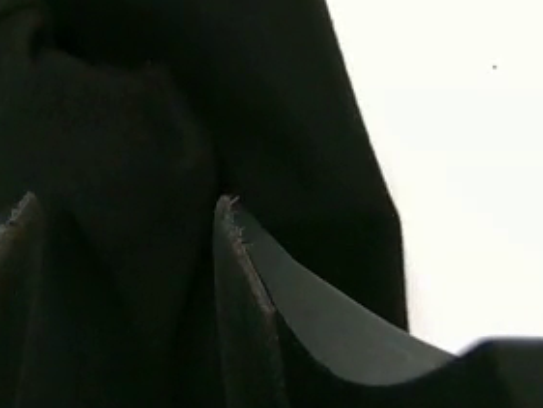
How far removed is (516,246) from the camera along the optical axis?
0.204 metres

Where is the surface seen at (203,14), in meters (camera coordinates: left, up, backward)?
(0.016, 0.045, -0.177)

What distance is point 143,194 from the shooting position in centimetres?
17.9

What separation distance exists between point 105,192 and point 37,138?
0.021 metres

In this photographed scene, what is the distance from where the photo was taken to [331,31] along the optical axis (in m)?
0.184

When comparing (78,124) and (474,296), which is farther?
(474,296)

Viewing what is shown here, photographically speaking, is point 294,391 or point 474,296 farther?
point 474,296

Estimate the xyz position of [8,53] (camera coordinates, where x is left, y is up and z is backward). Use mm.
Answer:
(64, 36, -175)

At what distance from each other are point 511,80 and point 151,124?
92 millimetres

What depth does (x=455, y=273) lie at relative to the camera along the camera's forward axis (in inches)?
8.02

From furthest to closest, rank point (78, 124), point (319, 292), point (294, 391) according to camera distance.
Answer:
point (78, 124), point (319, 292), point (294, 391)

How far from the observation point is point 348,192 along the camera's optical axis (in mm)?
185

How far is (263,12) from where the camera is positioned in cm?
17.9

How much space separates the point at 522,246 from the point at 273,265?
115 mm

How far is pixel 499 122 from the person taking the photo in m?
0.201

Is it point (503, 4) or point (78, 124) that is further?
point (503, 4)

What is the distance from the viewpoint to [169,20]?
0.178 metres

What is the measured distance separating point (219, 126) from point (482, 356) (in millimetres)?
147

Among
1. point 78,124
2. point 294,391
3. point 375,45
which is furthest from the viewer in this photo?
point 375,45

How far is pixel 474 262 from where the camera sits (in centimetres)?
20.4

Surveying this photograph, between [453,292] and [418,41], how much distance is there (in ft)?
0.211

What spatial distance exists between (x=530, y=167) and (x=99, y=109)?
10.9cm

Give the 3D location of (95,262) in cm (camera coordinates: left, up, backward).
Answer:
(4.3, -1.4, -18.2)
